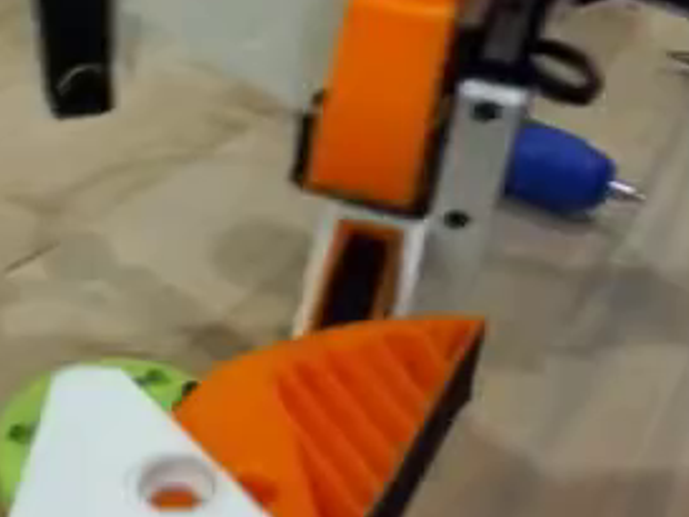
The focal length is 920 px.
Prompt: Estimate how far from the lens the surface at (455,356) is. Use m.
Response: about 0.148 metres

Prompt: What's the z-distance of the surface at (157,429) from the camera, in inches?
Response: about 4.5 inches

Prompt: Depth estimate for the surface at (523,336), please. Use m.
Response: about 0.462 metres

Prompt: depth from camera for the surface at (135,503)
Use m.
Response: about 0.101 metres

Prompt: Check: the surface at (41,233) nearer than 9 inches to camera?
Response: no

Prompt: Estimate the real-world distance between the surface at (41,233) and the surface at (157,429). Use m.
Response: about 0.359 metres

